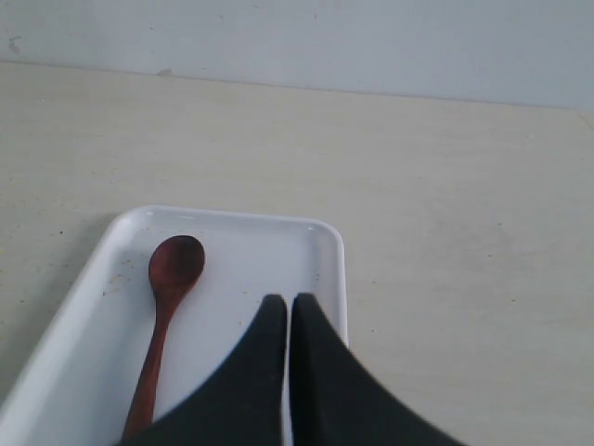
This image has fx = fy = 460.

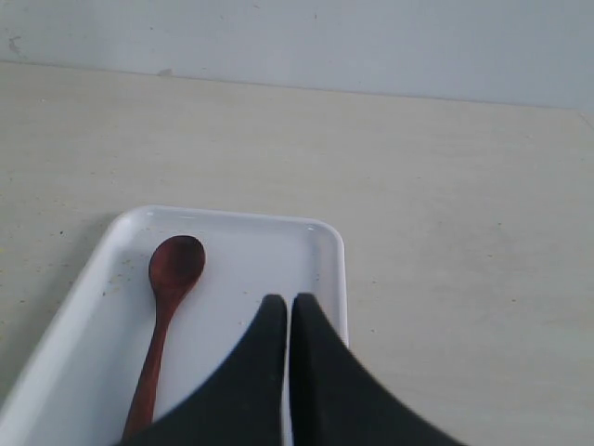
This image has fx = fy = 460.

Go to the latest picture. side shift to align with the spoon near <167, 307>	Left by 0.089 meters
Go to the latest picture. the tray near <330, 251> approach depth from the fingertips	0.264 meters
